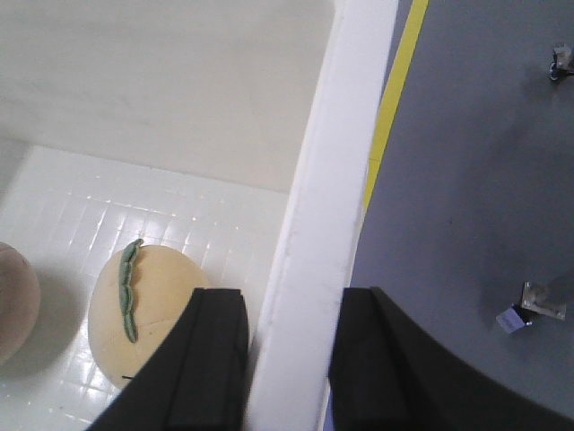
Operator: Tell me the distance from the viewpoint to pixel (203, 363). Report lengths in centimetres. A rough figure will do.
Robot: 8 cm.
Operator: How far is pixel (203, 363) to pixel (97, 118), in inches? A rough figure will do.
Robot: 11 in.
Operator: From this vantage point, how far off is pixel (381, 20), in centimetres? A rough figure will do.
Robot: 13 cm.
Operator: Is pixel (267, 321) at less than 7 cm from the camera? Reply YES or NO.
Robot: NO.
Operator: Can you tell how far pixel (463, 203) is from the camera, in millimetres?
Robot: 1247 mm.
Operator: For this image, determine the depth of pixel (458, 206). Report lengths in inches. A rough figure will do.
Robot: 49 in.
